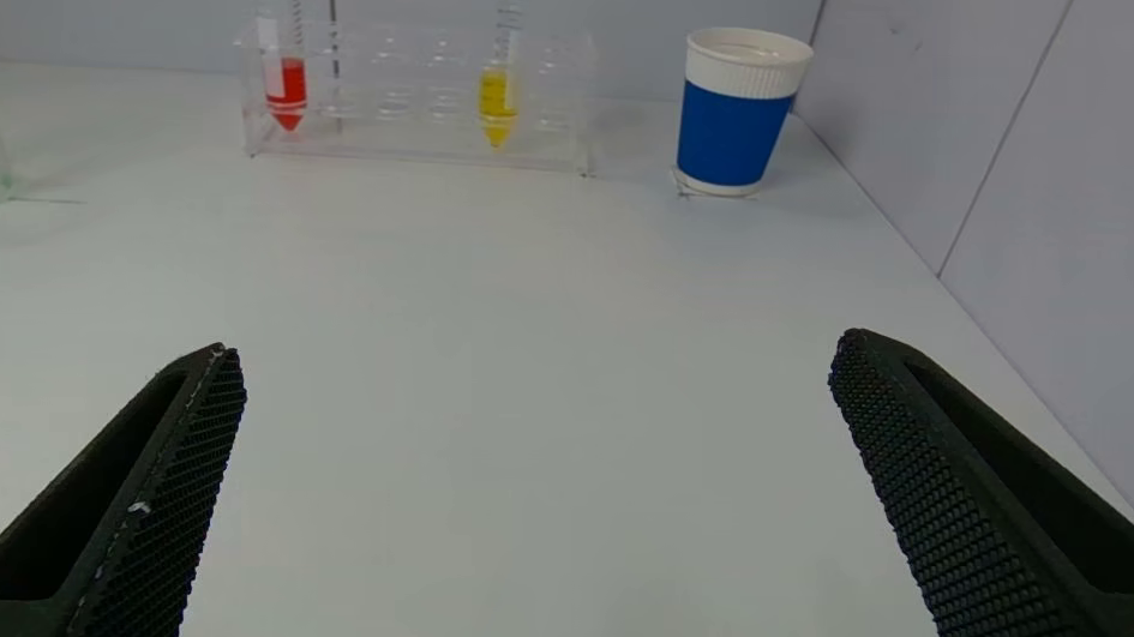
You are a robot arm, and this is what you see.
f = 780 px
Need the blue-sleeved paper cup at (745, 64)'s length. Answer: I'd put the blue-sleeved paper cup at (745, 64) at 4.3 inches.
